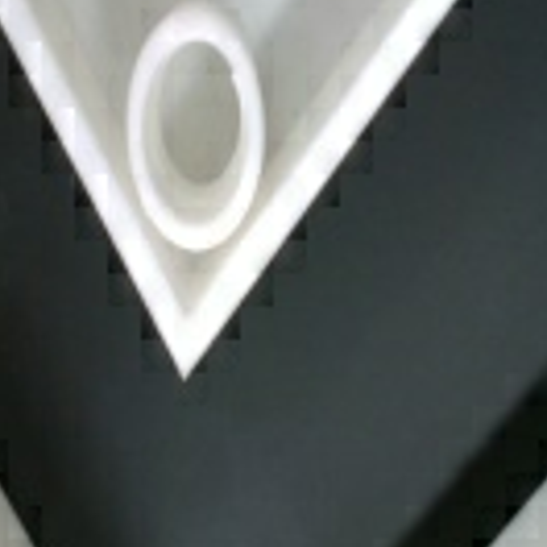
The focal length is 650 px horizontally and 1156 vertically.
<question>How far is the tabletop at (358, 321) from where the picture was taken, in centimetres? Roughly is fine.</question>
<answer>20 cm</answer>
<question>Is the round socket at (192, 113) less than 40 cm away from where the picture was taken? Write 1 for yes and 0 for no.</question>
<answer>1</answer>
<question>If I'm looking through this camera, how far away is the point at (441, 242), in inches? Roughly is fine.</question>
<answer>8 in</answer>
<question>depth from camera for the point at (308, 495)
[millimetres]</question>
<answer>204 mm</answer>
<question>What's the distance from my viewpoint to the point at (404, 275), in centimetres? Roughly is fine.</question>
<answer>20 cm</answer>
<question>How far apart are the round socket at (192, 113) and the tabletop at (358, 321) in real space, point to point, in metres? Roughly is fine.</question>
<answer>0.06 m</answer>
